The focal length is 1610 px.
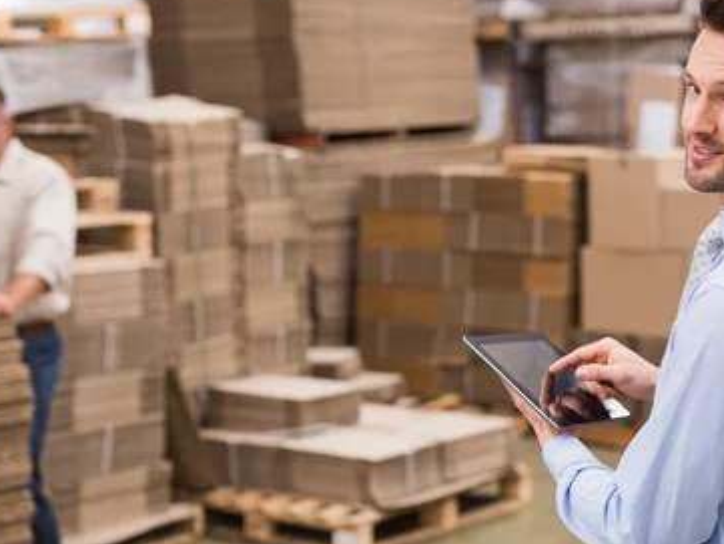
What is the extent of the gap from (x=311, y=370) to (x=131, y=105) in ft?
5.46

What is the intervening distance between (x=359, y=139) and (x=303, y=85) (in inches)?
33.3

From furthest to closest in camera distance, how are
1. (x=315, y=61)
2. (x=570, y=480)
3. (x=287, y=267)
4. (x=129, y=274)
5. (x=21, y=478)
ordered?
1. (x=315, y=61)
2. (x=287, y=267)
3. (x=129, y=274)
4. (x=21, y=478)
5. (x=570, y=480)

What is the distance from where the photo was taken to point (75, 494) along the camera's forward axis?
20.9 ft

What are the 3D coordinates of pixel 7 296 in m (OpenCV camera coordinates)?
(-1.13, 0.08, 5.18)

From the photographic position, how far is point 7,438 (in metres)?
5.02

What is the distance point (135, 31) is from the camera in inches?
304

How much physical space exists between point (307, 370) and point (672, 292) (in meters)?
1.92

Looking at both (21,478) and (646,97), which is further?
(646,97)

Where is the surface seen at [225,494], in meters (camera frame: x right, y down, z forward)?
(-0.59, 0.97, 7.00)

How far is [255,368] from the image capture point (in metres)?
7.64

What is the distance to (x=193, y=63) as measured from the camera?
9.65 meters

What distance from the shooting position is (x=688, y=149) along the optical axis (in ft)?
6.78

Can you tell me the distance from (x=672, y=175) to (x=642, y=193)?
0.60 feet

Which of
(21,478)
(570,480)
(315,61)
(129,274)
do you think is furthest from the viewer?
(315,61)

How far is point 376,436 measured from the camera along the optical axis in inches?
276

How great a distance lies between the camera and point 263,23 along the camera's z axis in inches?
363

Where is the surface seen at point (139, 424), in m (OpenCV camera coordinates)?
(-0.91, 0.63, 6.65)

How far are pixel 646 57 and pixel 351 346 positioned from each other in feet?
8.87

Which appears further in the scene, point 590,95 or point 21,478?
point 590,95

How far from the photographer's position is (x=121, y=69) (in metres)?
7.76

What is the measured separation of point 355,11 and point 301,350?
8.01 feet

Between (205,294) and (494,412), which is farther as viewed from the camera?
(494,412)
